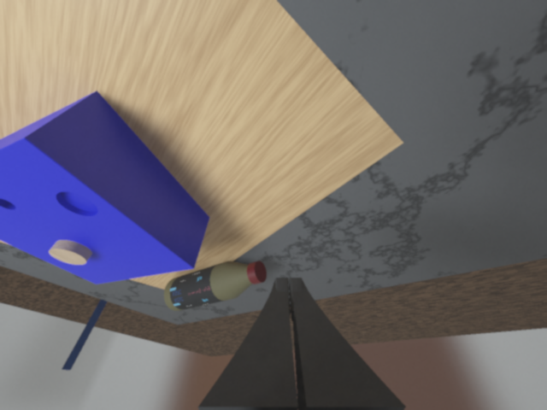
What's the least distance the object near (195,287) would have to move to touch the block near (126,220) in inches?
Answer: 3.2
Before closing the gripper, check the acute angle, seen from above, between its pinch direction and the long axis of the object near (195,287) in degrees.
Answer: 33
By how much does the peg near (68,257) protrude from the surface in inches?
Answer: 0.4
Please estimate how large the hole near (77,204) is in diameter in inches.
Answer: 1.0
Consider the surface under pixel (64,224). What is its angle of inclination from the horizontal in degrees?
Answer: 0
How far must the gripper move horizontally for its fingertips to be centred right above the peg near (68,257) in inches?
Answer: 7.8
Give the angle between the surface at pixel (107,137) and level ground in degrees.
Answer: 90
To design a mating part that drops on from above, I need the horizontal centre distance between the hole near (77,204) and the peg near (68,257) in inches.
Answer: 2.9
